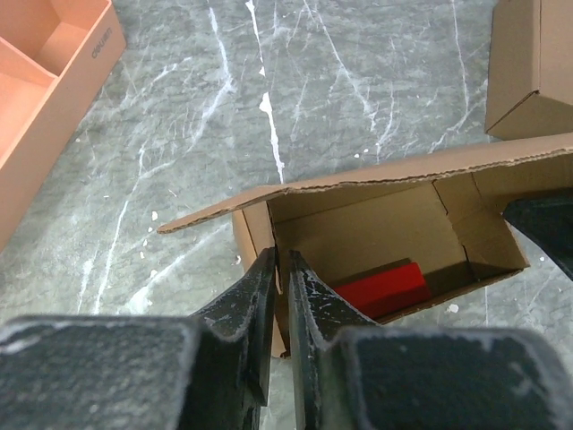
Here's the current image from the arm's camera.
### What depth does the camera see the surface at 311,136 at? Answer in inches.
12.0

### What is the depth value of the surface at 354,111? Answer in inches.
12.7

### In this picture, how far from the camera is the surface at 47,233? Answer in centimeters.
24.8

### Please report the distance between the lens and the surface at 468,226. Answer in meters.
0.270

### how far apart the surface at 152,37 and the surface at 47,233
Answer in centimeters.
19.8

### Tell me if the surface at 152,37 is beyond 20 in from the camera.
No.

